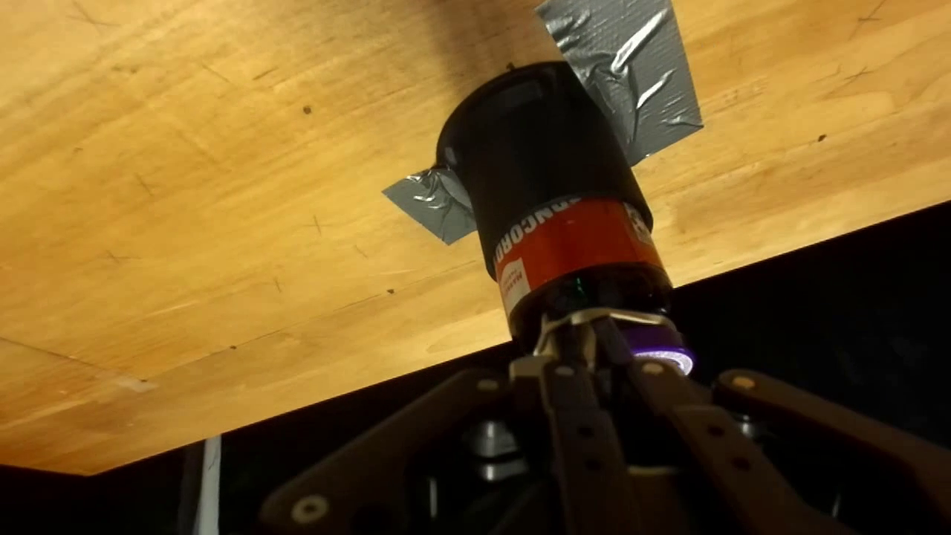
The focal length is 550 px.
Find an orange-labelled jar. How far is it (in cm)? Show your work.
Position in the image: (582, 233)
Opposite edges: (499, 285), (653, 246)
Apparent span = √((653 − 499)² + (285 − 246)²) = 159 px
True span ≈ 6.6 cm
Depth = focal length × true span / apparent span = 550 × 6.6 / 159 = 22.8 cm
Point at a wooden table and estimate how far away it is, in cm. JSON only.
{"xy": [224, 186], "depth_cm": 27.5}
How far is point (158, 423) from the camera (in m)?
0.517
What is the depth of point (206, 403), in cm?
49.8
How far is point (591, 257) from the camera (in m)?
0.212
